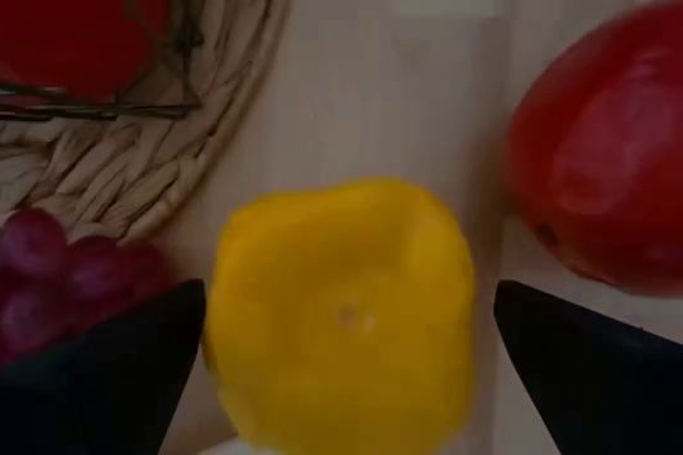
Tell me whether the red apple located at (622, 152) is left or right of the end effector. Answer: right
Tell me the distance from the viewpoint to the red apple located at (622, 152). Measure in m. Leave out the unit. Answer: 0.097
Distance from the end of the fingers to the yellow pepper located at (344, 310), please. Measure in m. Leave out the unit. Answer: 0.010
